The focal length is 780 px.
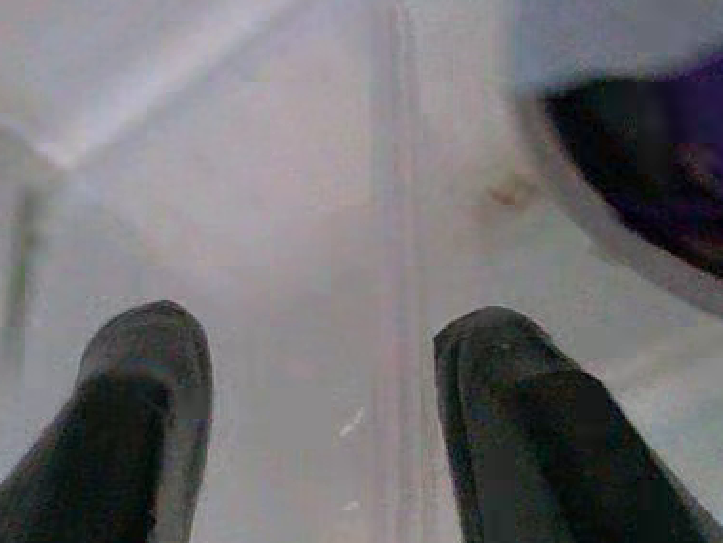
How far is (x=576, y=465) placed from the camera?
0.067m

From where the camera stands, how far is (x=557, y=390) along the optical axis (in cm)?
7.8

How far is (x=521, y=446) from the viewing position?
7.2 cm

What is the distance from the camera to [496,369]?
0.084 m

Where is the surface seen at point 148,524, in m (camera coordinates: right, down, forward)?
(-0.017, 0.020, 0.060)

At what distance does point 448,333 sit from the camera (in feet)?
0.363

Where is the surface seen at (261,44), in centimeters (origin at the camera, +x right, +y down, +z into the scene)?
(-3.9, -8.7, 29.5)

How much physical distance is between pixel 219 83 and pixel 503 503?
0.862 feet

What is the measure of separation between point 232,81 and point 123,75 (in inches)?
1.72

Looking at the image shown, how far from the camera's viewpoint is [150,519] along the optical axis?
0.061 meters

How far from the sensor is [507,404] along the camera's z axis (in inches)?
3.03

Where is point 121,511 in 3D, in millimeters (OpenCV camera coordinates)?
(-19, 19, 59)

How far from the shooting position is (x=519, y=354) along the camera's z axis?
3.46 inches

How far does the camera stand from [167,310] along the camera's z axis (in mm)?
100
